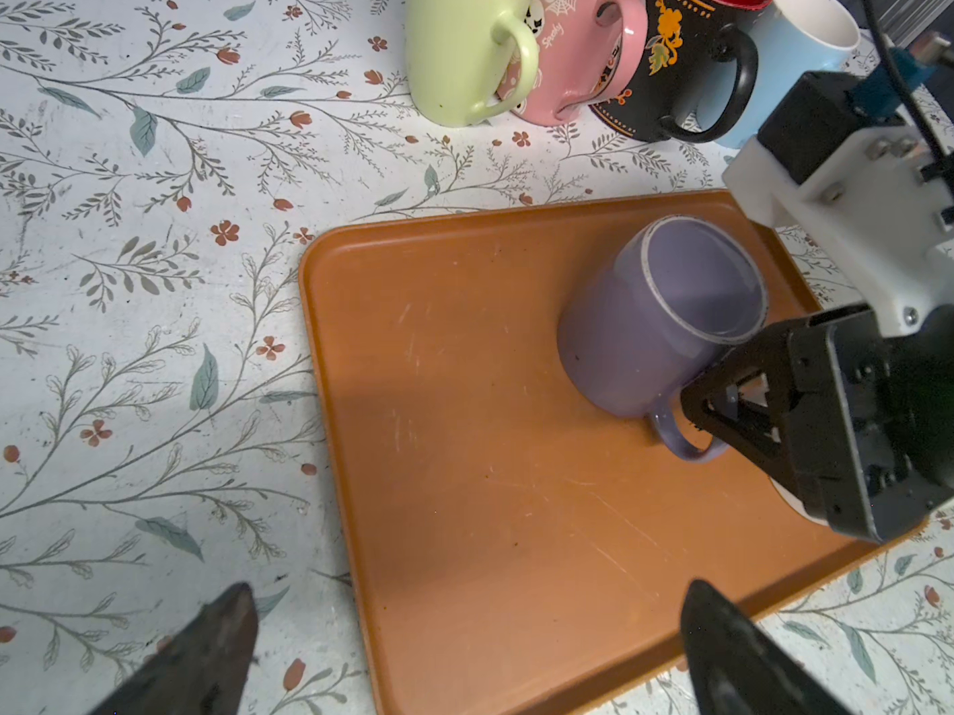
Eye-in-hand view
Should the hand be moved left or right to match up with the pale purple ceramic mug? Right
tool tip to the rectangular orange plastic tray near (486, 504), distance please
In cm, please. Approximately 16 centimeters
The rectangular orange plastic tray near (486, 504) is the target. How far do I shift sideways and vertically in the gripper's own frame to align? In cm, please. 1 centimeter right, 9 centimeters down
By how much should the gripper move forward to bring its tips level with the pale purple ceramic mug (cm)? Approximately 15 centimeters
